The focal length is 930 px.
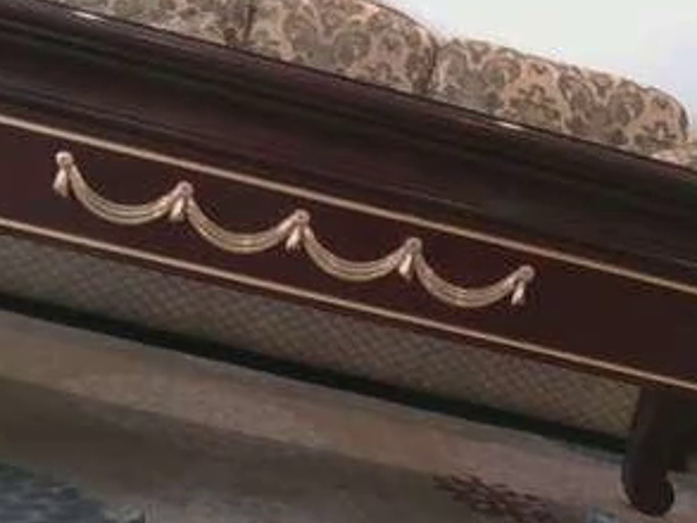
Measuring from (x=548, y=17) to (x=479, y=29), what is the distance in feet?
0.717

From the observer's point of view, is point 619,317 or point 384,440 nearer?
point 619,317

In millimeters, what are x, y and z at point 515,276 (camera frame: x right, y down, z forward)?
(157, 15, 885)

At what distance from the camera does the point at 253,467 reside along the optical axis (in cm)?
134.0

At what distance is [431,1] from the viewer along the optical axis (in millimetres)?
2916

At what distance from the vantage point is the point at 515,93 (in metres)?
2.629

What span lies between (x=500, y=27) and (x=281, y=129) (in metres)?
2.236

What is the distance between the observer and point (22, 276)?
196.1 cm

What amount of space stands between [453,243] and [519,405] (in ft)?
4.165

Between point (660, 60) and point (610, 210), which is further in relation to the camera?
point (660, 60)

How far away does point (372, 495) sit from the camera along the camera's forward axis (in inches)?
52.65

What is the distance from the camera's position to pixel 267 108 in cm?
84.1

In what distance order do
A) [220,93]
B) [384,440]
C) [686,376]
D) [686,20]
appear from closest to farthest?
[220,93] < [686,376] < [384,440] < [686,20]

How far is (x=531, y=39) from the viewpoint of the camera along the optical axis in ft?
9.668

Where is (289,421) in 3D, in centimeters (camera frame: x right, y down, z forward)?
(-10.7, 29.0, 166.2)

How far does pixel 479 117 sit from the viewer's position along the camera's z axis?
842 mm

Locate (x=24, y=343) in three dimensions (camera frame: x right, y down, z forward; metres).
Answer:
(-0.613, 0.156, 1.741)

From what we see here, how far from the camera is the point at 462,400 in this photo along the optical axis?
6.840ft

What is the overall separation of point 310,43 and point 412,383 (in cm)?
106.2

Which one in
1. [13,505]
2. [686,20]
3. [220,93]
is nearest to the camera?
[220,93]

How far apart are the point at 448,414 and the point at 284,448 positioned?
0.688 metres

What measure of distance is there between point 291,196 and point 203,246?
93mm

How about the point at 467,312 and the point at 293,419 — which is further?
the point at 293,419
